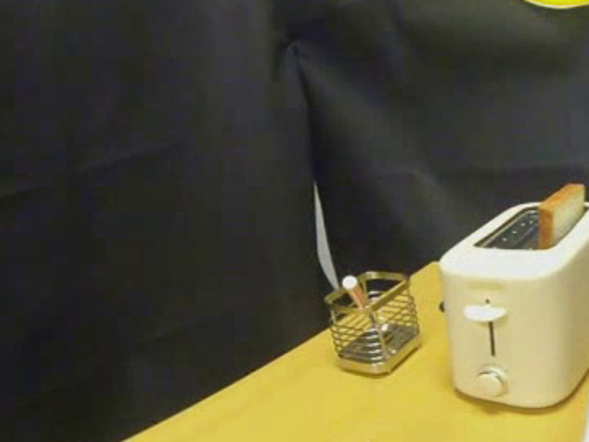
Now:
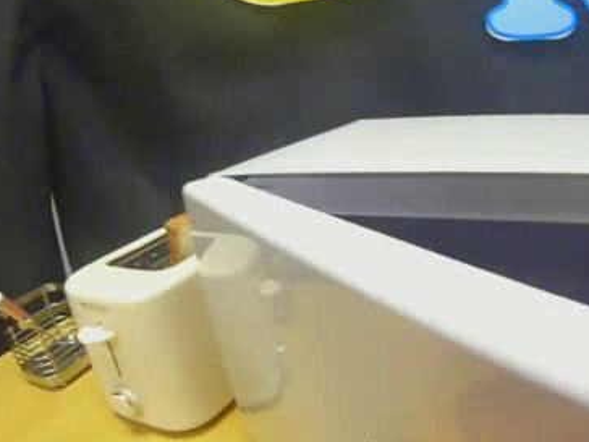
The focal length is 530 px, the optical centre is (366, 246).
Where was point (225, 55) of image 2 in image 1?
[514, 55]
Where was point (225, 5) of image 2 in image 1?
[513, 8]
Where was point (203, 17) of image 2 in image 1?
[489, 18]
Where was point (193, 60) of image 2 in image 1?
[481, 58]
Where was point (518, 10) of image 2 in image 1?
out of view
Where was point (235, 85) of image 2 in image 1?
[529, 82]
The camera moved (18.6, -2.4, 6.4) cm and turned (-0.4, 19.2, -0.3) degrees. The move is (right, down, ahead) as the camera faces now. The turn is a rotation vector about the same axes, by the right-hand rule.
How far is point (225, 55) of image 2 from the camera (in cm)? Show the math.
Match in image 1: (514, 55)
Lens distortion: too large to triangulate
Depth by eye ≈ 72.9 cm
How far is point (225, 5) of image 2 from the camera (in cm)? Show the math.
Match in image 1: (513, 8)
Lens distortion: too large to triangulate
Depth by eye ≈ 70.4 cm
